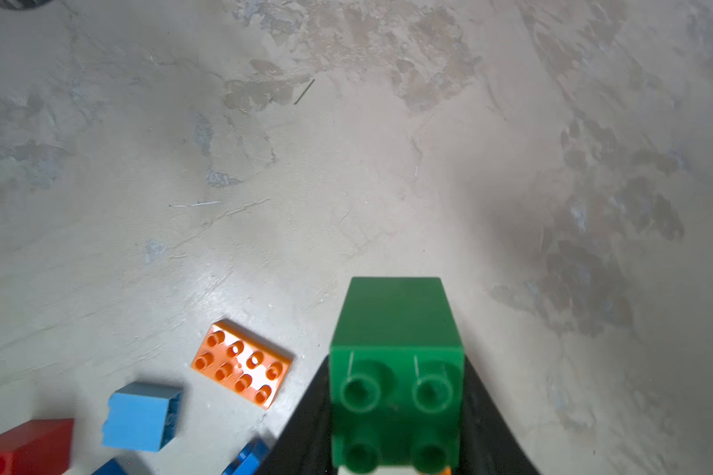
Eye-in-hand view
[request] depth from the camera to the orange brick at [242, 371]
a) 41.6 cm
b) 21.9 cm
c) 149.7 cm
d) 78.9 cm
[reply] b
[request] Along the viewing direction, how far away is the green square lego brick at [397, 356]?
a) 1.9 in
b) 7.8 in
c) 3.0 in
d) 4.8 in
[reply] c
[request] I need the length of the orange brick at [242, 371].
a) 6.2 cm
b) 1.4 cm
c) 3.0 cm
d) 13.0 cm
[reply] a
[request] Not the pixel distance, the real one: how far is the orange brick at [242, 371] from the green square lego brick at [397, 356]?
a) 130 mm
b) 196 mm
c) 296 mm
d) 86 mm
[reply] b
